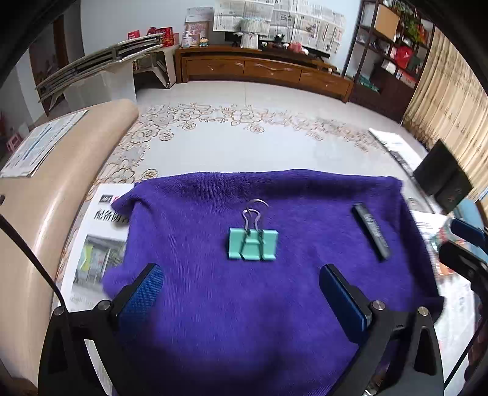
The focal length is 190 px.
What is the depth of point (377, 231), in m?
0.179
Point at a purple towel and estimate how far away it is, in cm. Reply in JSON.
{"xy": [236, 327], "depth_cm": 13.1}
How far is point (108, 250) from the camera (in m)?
0.159
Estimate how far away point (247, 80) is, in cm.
151.2
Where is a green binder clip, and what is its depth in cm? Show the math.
Location: (256, 244)
Edge pixels: (230, 228), (276, 231)
Size in pixels = √((276 − 230)² + (231 − 228)²) = 46 px
Real size ≈ 3.9 cm
Depth = focal length × real size / size in pixels = 190 × 3.9 / 46 = 16.1 cm
